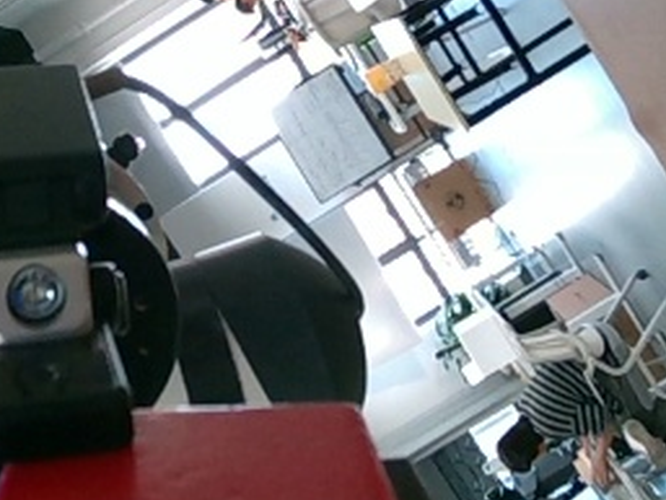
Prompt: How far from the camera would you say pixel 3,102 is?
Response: About 7 inches.

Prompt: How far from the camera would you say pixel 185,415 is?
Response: About 6 inches.

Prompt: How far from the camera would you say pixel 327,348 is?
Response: About 11 inches.

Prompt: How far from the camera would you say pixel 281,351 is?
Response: About 11 inches.

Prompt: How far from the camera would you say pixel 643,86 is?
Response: About 44 inches.

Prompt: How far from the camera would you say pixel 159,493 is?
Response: About 5 inches.

